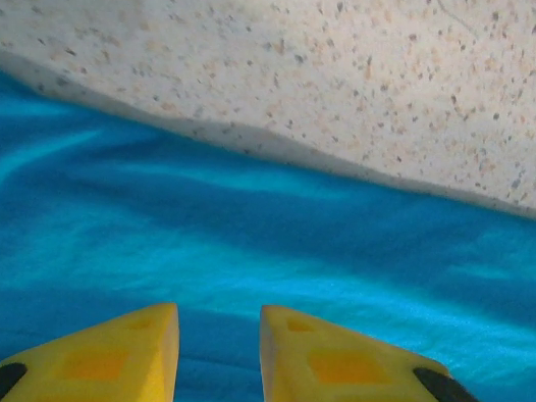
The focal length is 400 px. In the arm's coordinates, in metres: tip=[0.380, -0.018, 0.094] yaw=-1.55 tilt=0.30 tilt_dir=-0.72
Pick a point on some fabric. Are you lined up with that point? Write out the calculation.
Fabric: pixel (48, 218)
Going straight down, the gripper lands at: (182, 220)
Gap right in the picture ≈ -0.052 m
Gap up in the picture ≈ 0.004 m
Picture right, in the arm's axes = (cos(yaw), sin(yaw)) = (cos(-1.55), sin(-1.55)) = (0.021, -1.000)
Picture up, in the arm's axes = (-sin(yaw), cos(yaw)) = (1.000, 0.021)
Move = gap right * picture right + gap up * picture up = -0.052 * (0.021, -1.000) + 0.004 * (1.000, 0.021) = (0.003, 0.052) m
Target = tip + move = (0.380, -0.018) + (0.003, 0.052) = (0.383, 0.034) m
Distance to move = sqrt(0.003^2 + 0.052^2) = 0.052 m
Lined up (within 0.02 m)? 0.052 >= 0.02, so no
